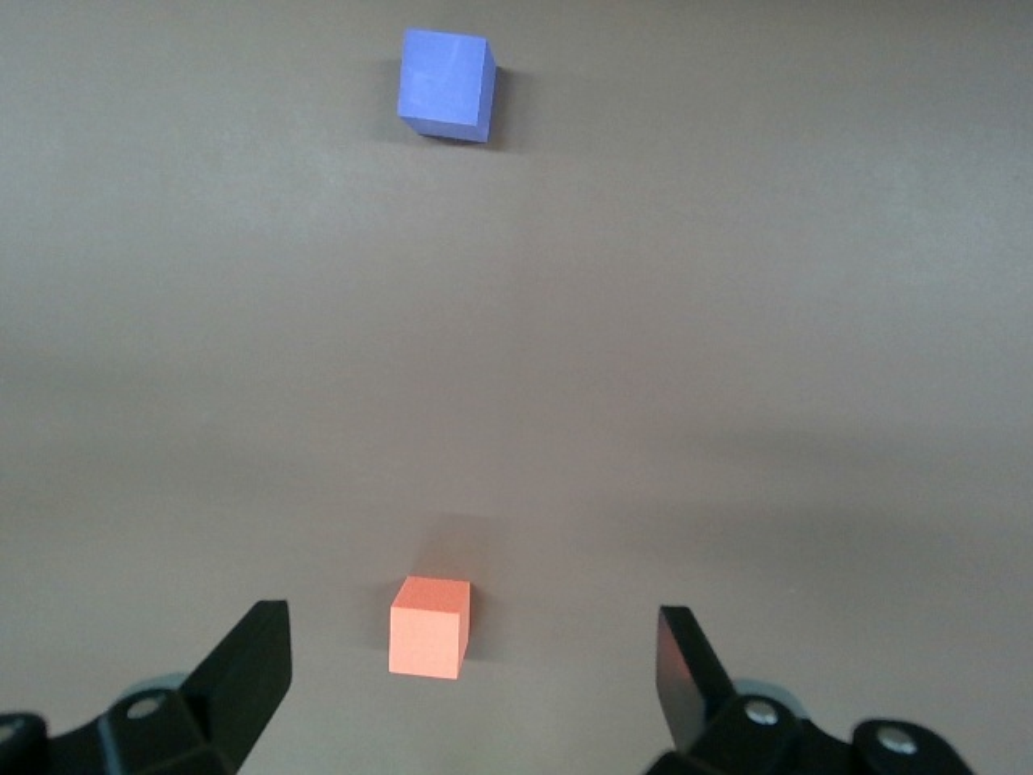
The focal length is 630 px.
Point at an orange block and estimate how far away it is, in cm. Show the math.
Location: (431, 606)
Edge pixels: (424, 676), (434, 578)
Span in the image = √((434 - 424)² + (676 - 578)²) = 99 px
Real span ≈ 8.3 cm
Distance from the camera = focal length · real span / span in the image = 630 · 8.3 / 99 = 52.8 cm
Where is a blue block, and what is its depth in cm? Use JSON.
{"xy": [446, 89], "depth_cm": 44.7}
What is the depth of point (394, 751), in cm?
62.9
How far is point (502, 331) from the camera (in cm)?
53.9
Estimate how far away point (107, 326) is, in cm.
56.2
